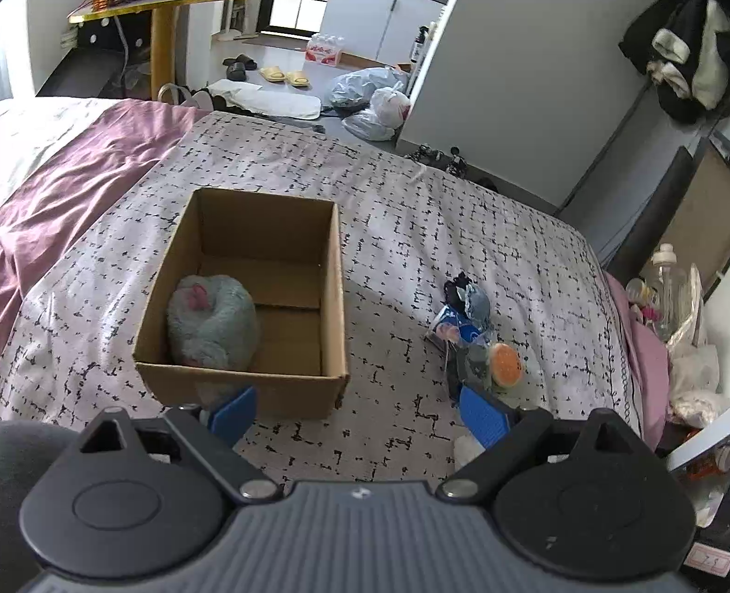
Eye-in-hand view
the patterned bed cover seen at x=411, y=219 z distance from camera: 52.2 centimeters.
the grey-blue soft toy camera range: 40.5 centimeters.
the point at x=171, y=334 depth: 24.5 centimeters.
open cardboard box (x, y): x=339, y=293
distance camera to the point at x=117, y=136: 48.4 centimeters.
